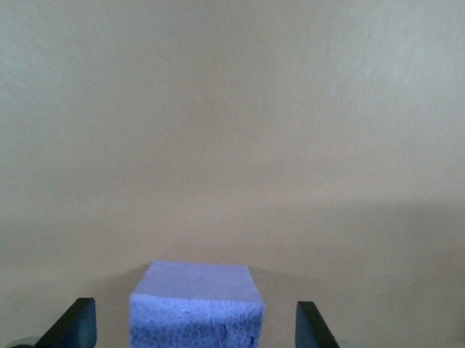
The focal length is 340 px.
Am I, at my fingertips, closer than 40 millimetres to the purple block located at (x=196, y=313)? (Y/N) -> Y
